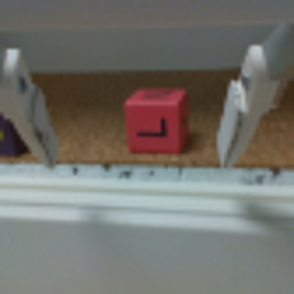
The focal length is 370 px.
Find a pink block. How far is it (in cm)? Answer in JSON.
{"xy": [155, 124], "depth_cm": 23.6}
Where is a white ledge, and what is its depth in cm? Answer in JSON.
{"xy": [141, 197], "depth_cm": 21.6}
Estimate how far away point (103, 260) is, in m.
0.194
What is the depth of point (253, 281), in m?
0.176
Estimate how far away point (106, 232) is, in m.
0.196
